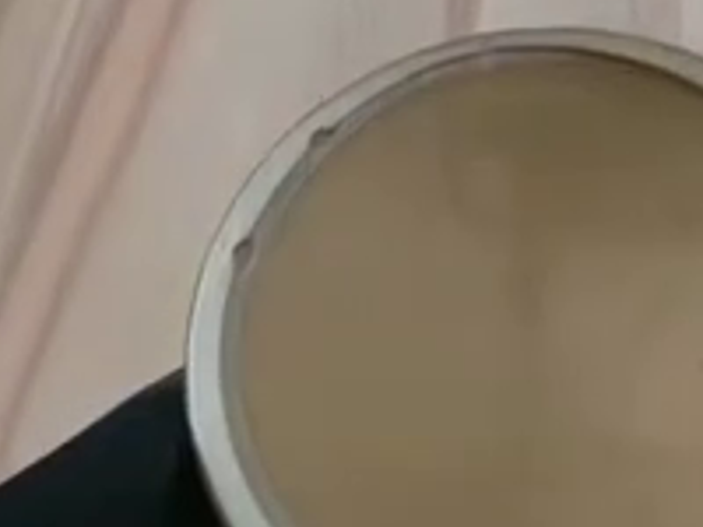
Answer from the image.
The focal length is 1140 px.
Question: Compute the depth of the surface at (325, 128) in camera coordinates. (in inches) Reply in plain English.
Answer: The surface at (325, 128) sits about 4.0 inches away.

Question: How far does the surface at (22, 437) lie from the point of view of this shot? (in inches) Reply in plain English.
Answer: I'd estimate 8.6 inches.

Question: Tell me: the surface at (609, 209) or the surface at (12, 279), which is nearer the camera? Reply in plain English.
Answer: That would be the surface at (609, 209).

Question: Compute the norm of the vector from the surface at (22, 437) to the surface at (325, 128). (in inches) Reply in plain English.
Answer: Close to 5.4 inches.

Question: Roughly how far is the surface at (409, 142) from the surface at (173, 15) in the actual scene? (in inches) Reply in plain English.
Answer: Best guess: 6.6 inches.

